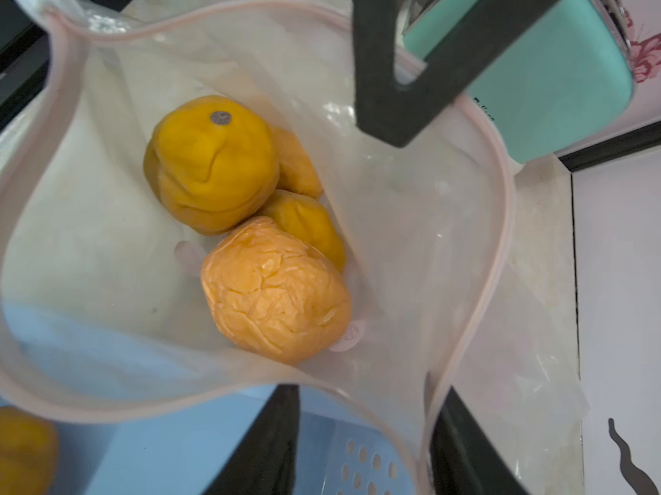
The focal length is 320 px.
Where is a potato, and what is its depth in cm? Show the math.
Position in the image: (275, 291)
Opposite edges: (221, 242), (327, 347)
Size in the image = sqrt((327 - 221)^2 + (347 - 242)^2) = 149 px
True size ≈ 7.8 cm
Distance = focal length * true size / size in the image = 320 * 7.8 / 149 = 16.8 cm
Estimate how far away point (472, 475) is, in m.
0.060
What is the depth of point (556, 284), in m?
0.523
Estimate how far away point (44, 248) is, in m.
0.185
